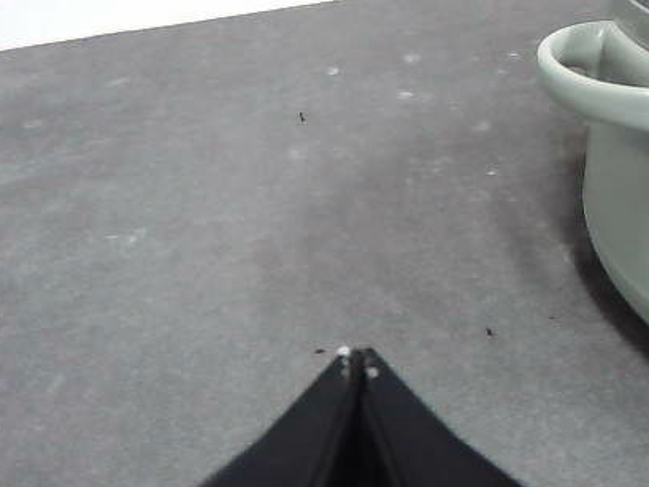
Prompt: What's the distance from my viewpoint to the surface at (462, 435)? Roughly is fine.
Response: The camera is 266mm from the surface at (462, 435).

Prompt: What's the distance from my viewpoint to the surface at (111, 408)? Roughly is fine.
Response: The camera is 307mm from the surface at (111, 408).

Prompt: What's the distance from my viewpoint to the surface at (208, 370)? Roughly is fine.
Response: The camera is 316mm from the surface at (208, 370).

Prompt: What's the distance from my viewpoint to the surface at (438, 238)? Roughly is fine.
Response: The camera is 370mm from the surface at (438, 238).

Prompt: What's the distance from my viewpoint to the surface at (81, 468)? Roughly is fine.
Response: The camera is 283mm from the surface at (81, 468).

